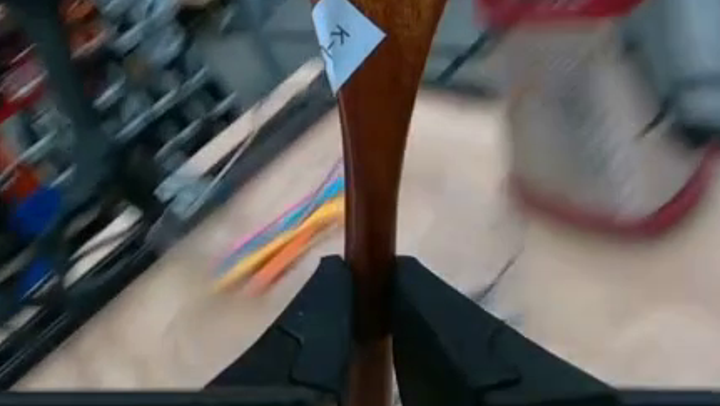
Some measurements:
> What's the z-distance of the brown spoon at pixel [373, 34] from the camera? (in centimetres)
9.1
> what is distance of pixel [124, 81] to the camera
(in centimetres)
211.0
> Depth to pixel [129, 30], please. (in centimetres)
205.8
